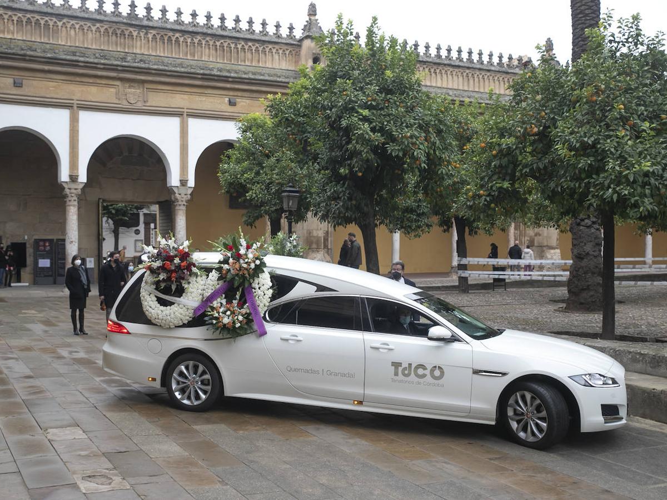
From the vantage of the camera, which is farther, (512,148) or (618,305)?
(618,305)

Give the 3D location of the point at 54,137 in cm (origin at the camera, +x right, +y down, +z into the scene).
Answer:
(-852, -343, 2274)

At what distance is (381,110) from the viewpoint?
13.3 m

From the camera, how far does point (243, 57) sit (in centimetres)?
2538

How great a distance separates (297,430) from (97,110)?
18826 mm

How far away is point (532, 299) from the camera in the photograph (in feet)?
64.2

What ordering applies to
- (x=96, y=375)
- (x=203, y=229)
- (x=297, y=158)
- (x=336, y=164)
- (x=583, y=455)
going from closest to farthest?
(x=583, y=455) → (x=96, y=375) → (x=336, y=164) → (x=297, y=158) → (x=203, y=229)

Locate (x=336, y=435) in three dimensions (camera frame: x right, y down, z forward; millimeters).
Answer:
(23, 1705, 6876)

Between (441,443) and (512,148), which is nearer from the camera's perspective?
(441,443)

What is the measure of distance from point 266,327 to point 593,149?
501cm

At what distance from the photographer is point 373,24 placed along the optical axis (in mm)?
14099

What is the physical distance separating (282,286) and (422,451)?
7.37ft

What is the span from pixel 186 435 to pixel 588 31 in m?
8.03

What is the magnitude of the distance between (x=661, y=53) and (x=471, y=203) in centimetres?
327

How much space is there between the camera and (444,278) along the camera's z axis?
30731mm

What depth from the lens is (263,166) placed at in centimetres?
1932

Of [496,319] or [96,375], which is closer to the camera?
[96,375]

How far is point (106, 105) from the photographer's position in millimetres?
23392

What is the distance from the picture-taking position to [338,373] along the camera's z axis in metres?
7.13

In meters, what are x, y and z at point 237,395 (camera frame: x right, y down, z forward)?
(-0.97, 1.47, 7.54)

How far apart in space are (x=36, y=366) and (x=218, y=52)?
1684 cm

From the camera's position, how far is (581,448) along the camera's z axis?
6.65m

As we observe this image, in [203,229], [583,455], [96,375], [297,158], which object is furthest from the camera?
[203,229]
